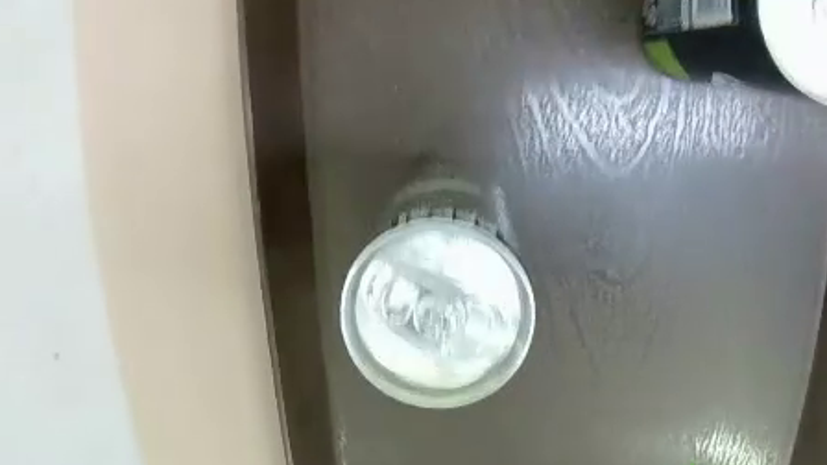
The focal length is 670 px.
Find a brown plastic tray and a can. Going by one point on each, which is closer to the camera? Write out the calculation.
Brown plastic tray: at (442, 2), depth ≈ 25.5 cm
Can: at (436, 294), depth ≈ 17.5 cm
Comparison: 17.5 < 25.5
Closer: can
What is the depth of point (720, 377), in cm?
31.3
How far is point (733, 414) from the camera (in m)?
0.321
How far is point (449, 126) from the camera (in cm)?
27.3
